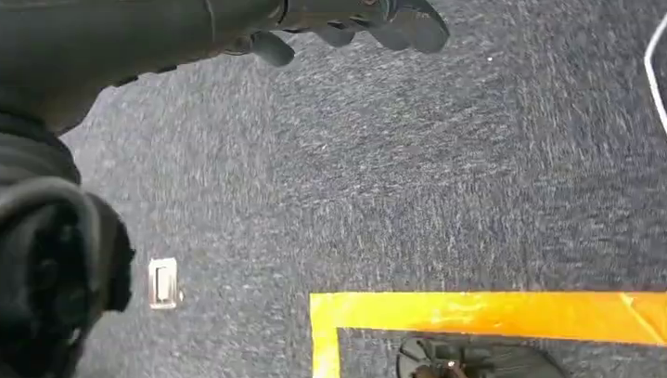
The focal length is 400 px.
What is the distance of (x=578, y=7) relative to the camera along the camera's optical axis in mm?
509

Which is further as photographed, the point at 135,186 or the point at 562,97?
the point at 135,186

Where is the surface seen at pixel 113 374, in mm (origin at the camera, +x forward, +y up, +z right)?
(1168, -525, -621)

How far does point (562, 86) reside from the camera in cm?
51.1

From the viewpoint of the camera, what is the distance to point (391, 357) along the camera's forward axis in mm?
635

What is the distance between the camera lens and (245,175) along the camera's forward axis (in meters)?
0.888

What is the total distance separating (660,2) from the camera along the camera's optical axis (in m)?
0.457

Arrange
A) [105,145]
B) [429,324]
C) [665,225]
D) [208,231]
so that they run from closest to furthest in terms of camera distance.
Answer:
[665,225], [429,324], [208,231], [105,145]

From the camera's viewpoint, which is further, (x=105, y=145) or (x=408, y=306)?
(x=105, y=145)

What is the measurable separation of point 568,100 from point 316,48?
0.473m

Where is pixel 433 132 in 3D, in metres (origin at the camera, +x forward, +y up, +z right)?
(0.615, 0.089, 0.158)

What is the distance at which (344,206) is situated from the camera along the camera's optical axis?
0.712 m

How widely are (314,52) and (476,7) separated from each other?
0.323 metres

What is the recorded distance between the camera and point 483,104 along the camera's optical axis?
0.571m

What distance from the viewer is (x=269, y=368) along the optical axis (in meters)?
0.804

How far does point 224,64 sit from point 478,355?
820 millimetres

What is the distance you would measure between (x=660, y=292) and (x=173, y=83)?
3.691ft

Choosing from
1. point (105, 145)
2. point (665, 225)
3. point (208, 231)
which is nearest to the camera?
point (665, 225)

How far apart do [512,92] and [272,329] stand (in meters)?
0.617

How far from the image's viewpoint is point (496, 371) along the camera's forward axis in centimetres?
51.5

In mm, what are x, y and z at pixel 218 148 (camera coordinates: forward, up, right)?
(953, 97, -270)

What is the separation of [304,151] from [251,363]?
44.9 centimetres

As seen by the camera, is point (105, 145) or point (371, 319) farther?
point (105, 145)
